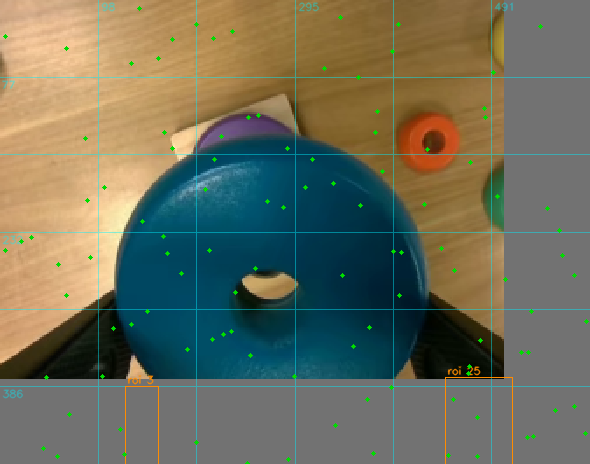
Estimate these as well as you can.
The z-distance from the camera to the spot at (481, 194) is 12 inches.
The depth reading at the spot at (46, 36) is 10 inches.
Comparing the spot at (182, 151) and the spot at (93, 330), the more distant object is the spot at (182, 151).
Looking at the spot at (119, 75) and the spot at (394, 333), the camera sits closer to the spot at (394, 333).
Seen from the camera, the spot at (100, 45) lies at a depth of 10 inches.
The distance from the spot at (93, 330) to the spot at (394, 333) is 2 inches.
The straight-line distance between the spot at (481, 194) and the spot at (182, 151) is 9 inches.
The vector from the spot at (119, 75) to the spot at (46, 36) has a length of 2 inches.
